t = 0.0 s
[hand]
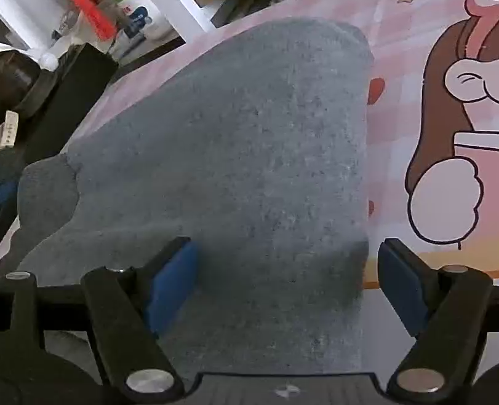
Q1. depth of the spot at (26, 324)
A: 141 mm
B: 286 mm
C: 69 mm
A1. C

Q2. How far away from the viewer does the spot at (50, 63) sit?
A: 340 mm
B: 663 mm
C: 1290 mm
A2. B

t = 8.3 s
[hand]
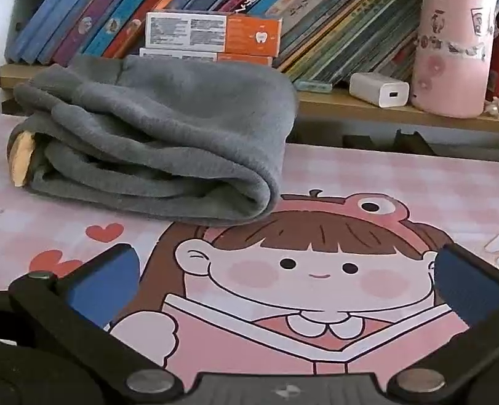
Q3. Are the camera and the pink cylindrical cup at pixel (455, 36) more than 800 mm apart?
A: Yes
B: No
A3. B

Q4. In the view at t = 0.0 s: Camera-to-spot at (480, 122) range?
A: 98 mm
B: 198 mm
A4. B

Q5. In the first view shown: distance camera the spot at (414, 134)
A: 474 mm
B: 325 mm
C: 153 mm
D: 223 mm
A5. D

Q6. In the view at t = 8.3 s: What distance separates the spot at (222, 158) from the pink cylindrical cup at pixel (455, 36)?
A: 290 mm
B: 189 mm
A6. A

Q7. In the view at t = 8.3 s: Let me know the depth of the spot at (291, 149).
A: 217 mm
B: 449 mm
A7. B

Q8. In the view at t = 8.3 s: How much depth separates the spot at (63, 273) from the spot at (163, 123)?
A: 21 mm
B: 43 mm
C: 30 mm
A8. B

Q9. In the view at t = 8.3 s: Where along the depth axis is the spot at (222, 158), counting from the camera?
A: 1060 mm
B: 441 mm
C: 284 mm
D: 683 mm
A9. C

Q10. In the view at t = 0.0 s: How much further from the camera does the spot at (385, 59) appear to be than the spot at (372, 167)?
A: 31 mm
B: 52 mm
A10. B

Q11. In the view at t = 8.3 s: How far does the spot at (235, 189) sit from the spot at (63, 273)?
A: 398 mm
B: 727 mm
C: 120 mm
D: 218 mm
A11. C

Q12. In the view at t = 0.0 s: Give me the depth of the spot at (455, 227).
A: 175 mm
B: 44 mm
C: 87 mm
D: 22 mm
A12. A

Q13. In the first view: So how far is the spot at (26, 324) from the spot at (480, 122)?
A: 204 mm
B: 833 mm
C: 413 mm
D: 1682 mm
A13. A

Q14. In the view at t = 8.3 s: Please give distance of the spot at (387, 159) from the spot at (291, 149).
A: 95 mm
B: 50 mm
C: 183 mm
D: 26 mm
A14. A

